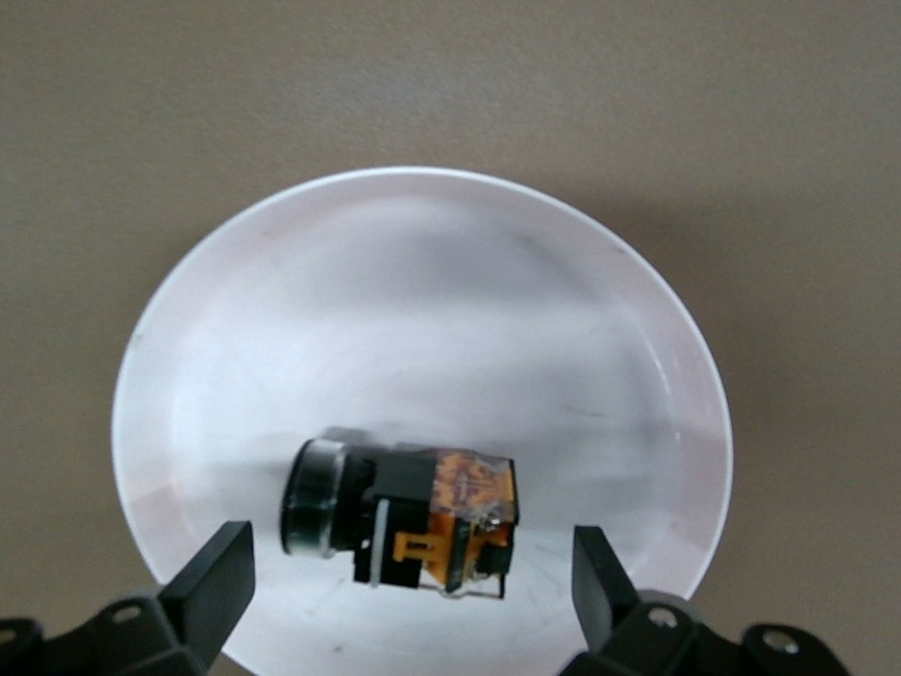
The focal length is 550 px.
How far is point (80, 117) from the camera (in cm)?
15.9
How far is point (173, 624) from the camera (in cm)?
11.2
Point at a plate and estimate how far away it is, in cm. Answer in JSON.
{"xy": [424, 296], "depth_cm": 16.5}
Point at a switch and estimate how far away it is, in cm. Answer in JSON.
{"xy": [424, 520], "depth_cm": 15.1}
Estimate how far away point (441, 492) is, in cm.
15.8
